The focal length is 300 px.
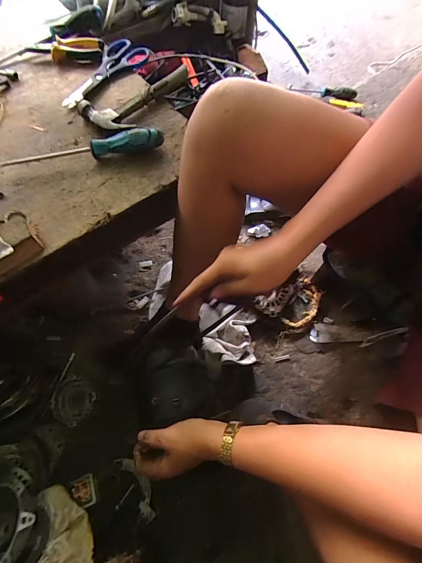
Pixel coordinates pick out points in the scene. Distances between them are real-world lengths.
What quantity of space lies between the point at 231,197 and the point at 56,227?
0.25 meters

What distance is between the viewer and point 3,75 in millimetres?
507

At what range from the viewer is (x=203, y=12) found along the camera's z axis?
863 millimetres

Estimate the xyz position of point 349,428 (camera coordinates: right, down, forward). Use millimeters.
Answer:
(143, 154, 332)

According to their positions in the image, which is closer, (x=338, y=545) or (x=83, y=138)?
(x=338, y=545)

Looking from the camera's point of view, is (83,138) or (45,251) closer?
(45,251)

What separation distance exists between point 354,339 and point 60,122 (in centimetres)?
71.8

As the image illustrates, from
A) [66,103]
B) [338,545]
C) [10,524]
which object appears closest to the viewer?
[338,545]

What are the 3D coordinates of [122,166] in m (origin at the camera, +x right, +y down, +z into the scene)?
(-0.139, -0.176, 0.446)

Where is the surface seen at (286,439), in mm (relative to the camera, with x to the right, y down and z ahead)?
(79, 172, 339)

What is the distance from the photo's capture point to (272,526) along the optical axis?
1.906 feet

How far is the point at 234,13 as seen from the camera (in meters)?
0.89

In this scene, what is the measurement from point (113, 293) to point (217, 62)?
2.375ft

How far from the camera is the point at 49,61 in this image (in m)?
0.54

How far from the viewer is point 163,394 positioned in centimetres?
45.8

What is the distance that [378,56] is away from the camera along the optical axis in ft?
3.79

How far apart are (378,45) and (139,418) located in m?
1.51

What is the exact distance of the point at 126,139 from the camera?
43.3 centimetres

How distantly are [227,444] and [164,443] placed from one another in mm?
82

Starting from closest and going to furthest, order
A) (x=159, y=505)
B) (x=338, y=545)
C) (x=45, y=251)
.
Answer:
(x=338, y=545)
(x=45, y=251)
(x=159, y=505)

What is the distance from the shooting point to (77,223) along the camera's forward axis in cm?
40.2

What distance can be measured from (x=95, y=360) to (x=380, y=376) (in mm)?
616
